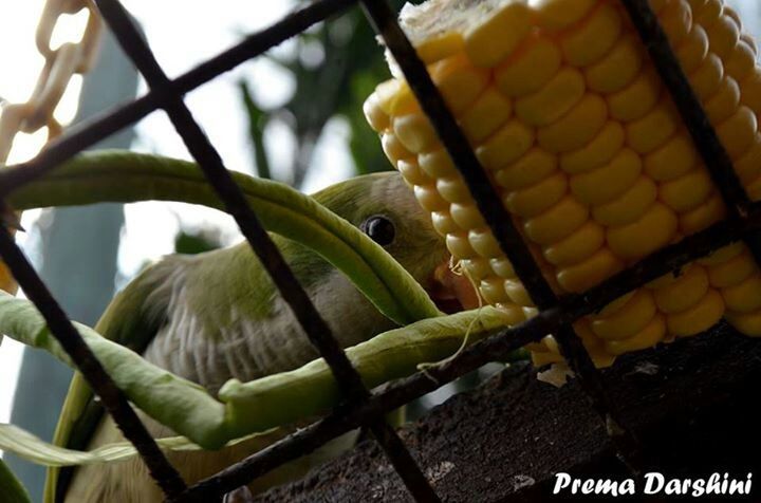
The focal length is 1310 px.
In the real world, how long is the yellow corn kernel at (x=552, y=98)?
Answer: 1.1 centimeters
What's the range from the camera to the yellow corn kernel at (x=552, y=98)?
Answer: 19.4 centimeters
